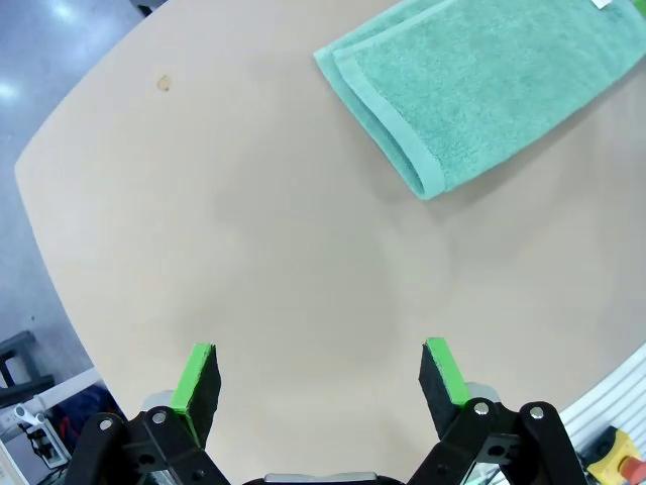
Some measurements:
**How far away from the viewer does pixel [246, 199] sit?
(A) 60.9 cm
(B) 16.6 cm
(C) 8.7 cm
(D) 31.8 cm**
(D)

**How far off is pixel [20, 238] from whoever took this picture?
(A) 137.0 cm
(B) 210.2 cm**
(A)

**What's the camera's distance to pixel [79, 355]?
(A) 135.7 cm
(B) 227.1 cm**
(A)

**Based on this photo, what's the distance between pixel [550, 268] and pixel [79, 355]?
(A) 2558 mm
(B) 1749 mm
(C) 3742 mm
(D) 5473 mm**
(B)

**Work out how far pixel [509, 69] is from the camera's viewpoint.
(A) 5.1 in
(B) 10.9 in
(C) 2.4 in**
(B)

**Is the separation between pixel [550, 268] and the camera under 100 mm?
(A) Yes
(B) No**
(B)

